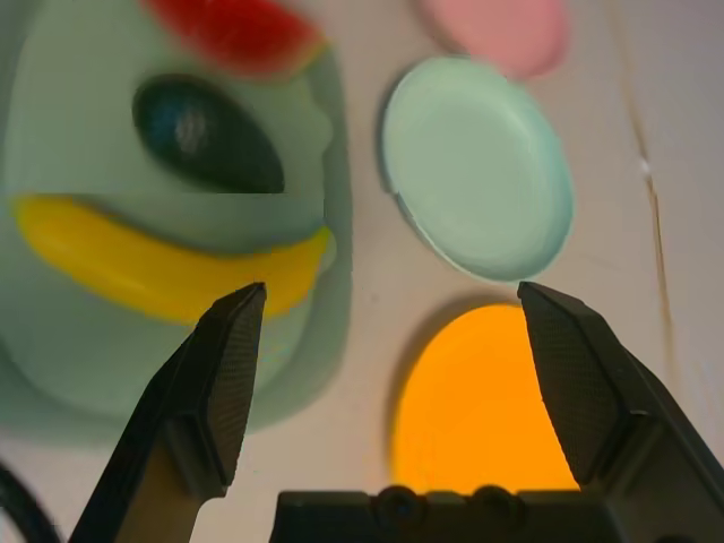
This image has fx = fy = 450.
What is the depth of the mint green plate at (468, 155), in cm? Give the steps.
Physical span ≈ 18.6 cm
Endpoints: (411, 70), (544, 269)
Apparent span = √((544 − 411)² + (269 − 70)²) = 239 px
Depth = focal length × physical span ÷ apparent span = 450 × 18.6 ÷ 239 = 35.0 cm
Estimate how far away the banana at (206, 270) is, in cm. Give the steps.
Physical span ≈ 14.6 cm
Endpoints: (33, 249), (314, 283)
Apparent span = √((314 − 33)² + (283 − 249)²) = 283 px
Depth = focal length × physical span ÷ apparent span = 450 × 14.6 ÷ 283 = 23.2 cm
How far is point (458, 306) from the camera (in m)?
0.339
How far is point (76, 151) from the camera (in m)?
0.237
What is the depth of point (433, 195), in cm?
33.6
